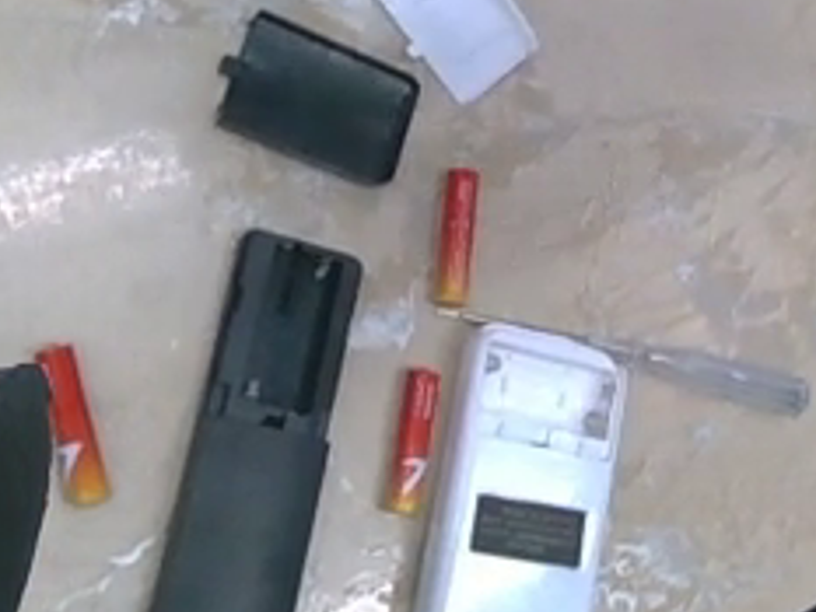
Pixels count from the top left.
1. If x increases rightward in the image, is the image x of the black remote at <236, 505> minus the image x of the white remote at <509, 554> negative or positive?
negative
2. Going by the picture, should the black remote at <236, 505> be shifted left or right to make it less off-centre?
right
